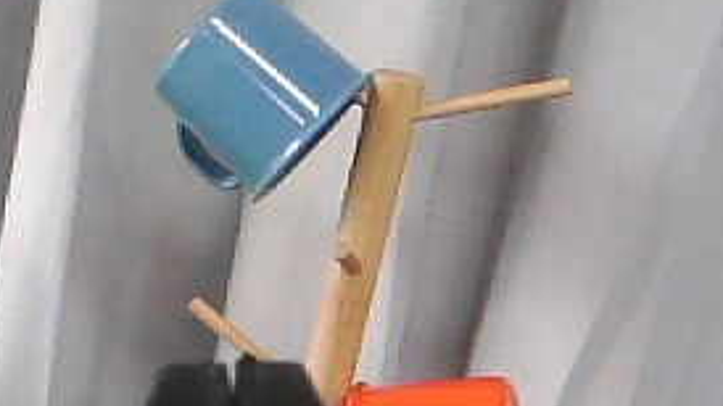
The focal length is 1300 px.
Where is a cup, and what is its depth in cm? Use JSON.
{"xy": [254, 88], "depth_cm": 53.0}
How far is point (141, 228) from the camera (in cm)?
72.9
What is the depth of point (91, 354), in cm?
74.3
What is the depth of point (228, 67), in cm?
53.4
